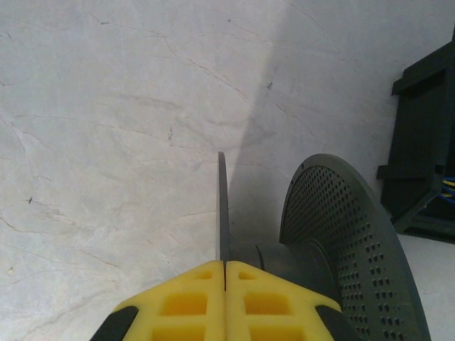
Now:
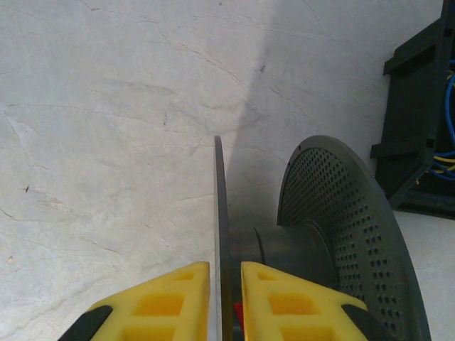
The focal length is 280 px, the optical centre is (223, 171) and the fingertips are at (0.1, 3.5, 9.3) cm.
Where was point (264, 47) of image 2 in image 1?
[271, 65]
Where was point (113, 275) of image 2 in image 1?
[113, 290]
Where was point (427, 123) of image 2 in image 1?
[436, 149]
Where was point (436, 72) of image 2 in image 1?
[446, 96]
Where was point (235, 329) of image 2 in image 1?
out of view
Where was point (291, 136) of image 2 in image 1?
[297, 155]
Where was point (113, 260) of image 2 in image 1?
[113, 274]
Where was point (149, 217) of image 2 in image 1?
[151, 232]
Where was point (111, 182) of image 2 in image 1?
[114, 196]
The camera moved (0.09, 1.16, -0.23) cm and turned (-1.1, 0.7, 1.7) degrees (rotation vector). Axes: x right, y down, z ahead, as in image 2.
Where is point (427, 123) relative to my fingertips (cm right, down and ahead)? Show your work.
Match in image 1: (436, 149)
Lens distortion: small
Without the rotation = (436, 149) rotated by (1.1, -0.7, -1.7) degrees = (430, 138)
Disparity in y = 138 - 123 = 15 px
Pixels from centre = 138 - 171 = -33 px
Depth = (focal length × move down - pixels from centre × move ahead) / disparity = (280 × 1.16 - (-33) × (-0.23)) / 15 = (324.8 - 7.59) / 15 = 317.21 / 15 = 21.1 cm
Right of the camera ≈ 15.6 cm
Down from the camera ≈ -3.6 cm
Offset = (right, down, depth) - fingertips = (15.6, -3.6, 21.1) - (0.1, 3.5, 9.3) = (15.5, -7.1, 11.8) cm
Between the fingers? no
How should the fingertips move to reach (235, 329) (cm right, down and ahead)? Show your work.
Match in image 1: out of view, so can't triangulate
Depth ≈ 13.5 cm
Right of the camera = (x - centre x) × depth / focal length = (235 - 223) × 13.5 / 280 = 0.6 cm
Down from the camera = (y - centre y) × depth / focal length = (329 - 171) × 13.5 / 280 = 7.6 cm
Offset = (right, down, depth) - fingertips = (0.6, 7.6, 13.5) - (0.1, 3.5, 9.3) = (0.5, 4.1, 4.2) cm
Between the fingers? no
